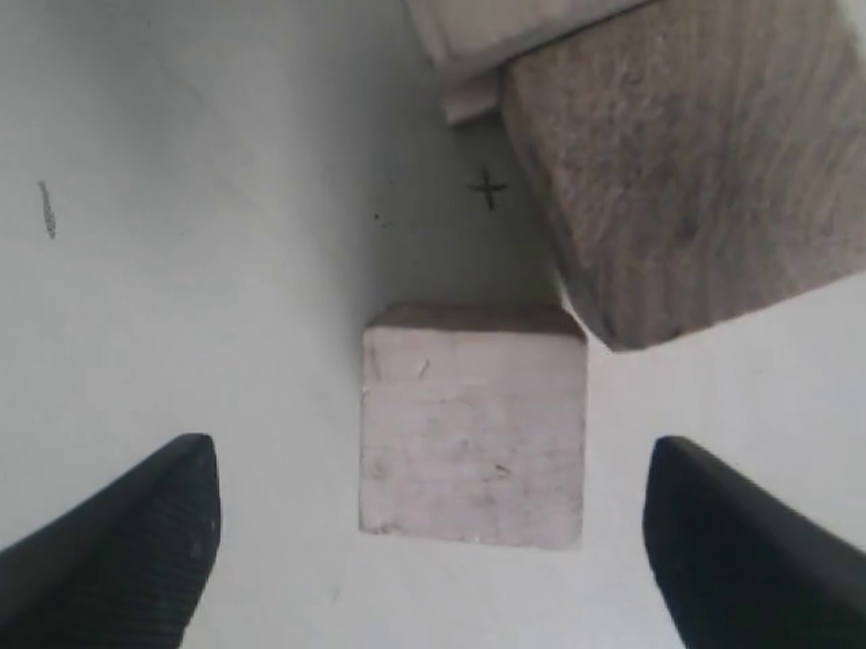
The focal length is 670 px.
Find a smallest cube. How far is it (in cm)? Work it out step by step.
Position in the image: (474, 425)
Edges: (361, 421), (585, 429)
Apparent size = sqrt((585 - 361)**2 + (429 - 421)**2) = 224 px
Real size ~ 4.0 cm
Distance from the camera = focal length * real size / apparent size = 670 * 4.0 / 224 = 12.0 cm
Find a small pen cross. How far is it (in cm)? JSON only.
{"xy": [486, 185], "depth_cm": 15.4}
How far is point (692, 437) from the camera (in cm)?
15.5
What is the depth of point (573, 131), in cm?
10.2
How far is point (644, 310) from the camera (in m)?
0.103
